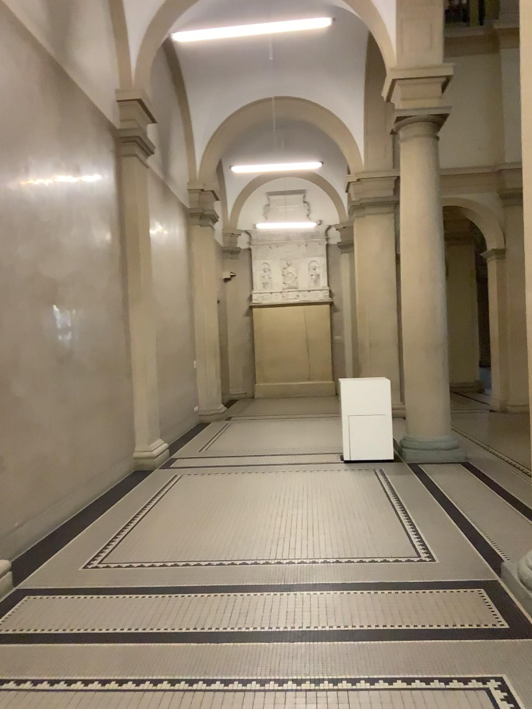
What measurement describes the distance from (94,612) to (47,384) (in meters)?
2.12

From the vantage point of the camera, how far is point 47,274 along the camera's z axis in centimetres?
495

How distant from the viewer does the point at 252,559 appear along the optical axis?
4051 millimetres

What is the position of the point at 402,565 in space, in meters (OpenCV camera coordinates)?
(0.87, 1.37, 3.81)

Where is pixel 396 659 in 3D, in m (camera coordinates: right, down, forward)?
(0.60, 1.42, 2.73)

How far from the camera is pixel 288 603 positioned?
3346 millimetres

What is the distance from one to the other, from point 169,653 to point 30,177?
374 centimetres

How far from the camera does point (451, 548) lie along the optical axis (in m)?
4.04

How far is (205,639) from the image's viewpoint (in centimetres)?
299

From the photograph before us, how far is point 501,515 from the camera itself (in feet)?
15.2

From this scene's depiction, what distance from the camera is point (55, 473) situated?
4.89 metres

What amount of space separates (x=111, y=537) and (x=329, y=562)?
1753mm

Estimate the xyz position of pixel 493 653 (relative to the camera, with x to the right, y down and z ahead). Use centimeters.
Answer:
(105, 140, 275)

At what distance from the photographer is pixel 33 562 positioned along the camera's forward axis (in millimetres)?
4129

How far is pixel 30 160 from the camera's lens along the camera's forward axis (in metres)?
4.78
